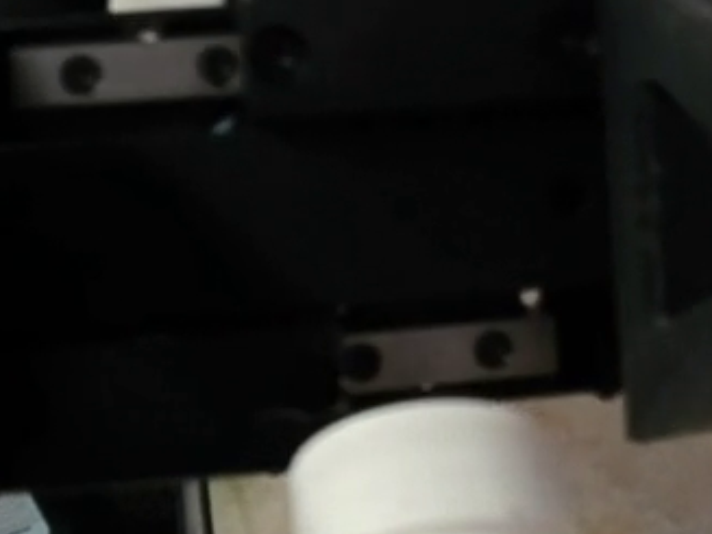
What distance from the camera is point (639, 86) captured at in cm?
13.3

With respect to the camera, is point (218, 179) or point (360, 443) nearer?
point (360, 443)

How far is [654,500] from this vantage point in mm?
466

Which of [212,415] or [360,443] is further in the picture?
[212,415]

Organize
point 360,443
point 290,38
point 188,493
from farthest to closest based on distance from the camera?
point 188,493 → point 290,38 → point 360,443

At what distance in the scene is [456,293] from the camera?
0.504 feet

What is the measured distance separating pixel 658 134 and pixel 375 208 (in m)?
0.04

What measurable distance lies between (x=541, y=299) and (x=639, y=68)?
0.133 feet

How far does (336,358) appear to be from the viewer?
0.488ft

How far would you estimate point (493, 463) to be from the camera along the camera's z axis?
0.09 metres

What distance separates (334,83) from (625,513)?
367mm

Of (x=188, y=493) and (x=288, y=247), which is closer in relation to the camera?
(x=288, y=247)

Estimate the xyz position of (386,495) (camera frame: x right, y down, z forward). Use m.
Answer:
(0.002, 0.019, 0.091)

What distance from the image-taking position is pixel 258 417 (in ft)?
0.48

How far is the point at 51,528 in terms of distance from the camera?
56.1 centimetres

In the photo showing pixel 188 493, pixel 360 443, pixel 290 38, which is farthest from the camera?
pixel 188 493

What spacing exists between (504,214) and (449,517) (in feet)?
0.23

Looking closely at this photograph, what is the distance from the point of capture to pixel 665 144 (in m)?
0.13

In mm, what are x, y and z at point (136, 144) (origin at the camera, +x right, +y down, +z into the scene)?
(-29, -16, 145)

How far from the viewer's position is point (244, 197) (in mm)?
146

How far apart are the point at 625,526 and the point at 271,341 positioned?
1.147ft

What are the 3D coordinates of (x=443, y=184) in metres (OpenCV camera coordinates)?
(0.012, -0.011, 0.149)
